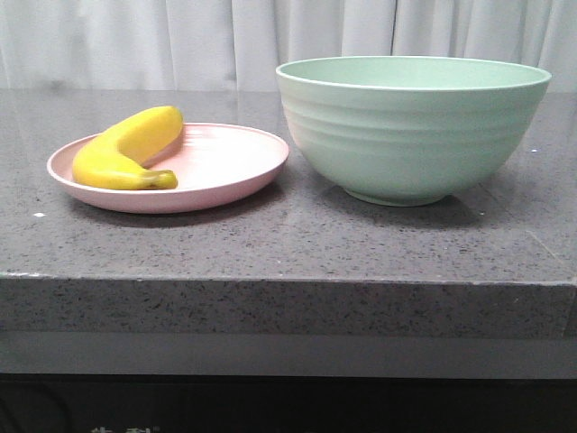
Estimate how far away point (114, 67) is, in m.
0.833
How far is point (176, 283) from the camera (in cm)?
25.5
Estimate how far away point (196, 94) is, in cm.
84.3
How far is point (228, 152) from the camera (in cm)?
45.8
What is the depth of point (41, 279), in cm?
25.6
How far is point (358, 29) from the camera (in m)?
0.787
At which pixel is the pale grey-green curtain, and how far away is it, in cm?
(542, 33), 81.4 cm
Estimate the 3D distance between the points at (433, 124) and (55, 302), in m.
0.247
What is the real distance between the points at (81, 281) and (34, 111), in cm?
74.9
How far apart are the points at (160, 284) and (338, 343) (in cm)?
12.2
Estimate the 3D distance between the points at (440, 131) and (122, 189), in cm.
20.7
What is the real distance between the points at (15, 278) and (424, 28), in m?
0.774
